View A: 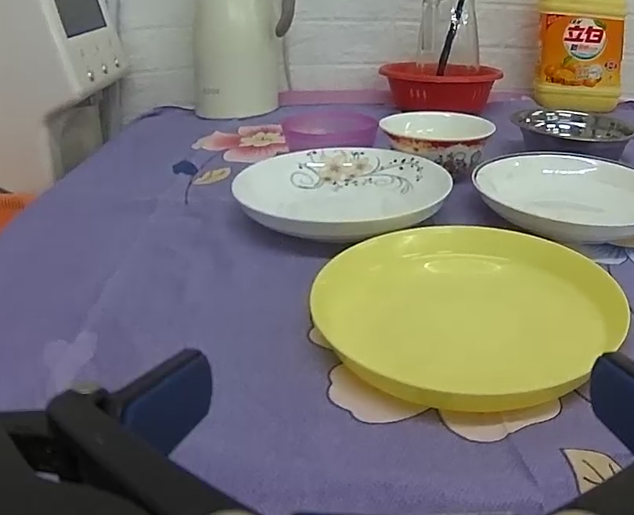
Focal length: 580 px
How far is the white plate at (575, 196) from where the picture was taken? around 47.8 cm
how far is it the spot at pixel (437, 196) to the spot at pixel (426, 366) around 19.9 cm
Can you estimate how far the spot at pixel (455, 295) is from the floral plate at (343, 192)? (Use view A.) around 18.8 cm
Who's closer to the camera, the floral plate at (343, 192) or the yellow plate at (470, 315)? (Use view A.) the yellow plate
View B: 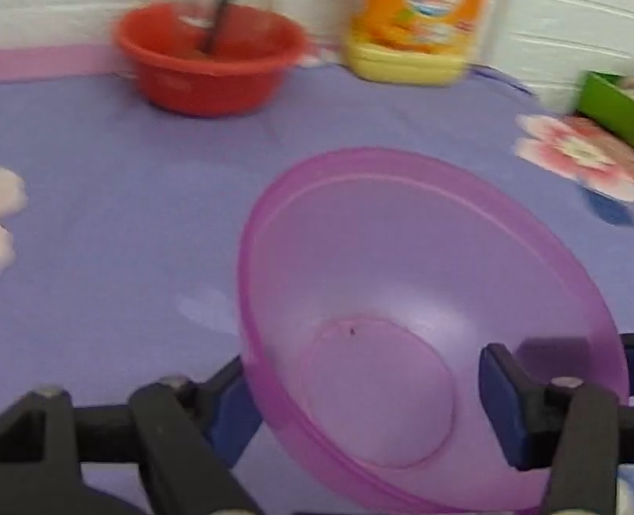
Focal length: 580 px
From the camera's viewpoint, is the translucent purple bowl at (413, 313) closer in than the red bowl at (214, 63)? yes
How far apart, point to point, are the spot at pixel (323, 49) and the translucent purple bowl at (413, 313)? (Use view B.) around 54.9 cm
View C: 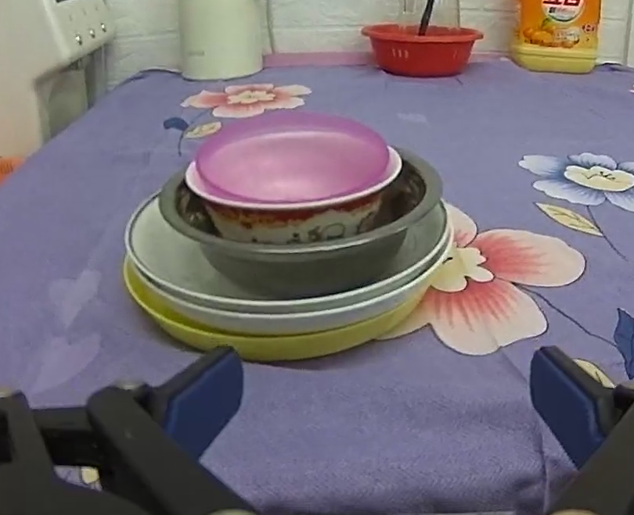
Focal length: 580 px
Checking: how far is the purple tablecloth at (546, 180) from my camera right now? around 44.1 cm
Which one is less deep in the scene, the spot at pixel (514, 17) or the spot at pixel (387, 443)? the spot at pixel (387, 443)
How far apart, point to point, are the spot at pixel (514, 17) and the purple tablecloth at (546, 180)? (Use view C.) around 61.0 cm
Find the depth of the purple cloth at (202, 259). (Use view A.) around 41.5 cm
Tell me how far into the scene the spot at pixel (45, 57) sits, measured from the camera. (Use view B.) around 52.7 cm
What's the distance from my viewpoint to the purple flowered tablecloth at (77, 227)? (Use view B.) around 35.7 cm
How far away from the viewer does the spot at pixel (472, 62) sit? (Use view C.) around 89.2 cm
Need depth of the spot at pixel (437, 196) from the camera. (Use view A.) around 45.4 cm
